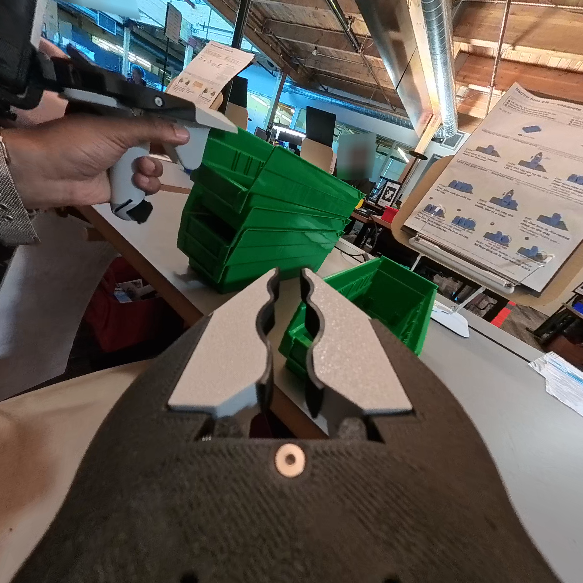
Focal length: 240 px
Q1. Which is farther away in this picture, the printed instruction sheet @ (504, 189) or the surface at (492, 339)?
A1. That would be the surface at (492, 339).

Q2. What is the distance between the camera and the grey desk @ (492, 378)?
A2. Somewhere near 0.433 meters.

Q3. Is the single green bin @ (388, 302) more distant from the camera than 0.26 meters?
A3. Yes.

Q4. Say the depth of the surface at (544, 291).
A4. Somewhere near 0.462 meters.

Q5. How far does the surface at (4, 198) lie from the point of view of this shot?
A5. I'd estimate 0.173 meters.

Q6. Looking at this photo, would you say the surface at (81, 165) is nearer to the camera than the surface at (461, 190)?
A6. Yes.

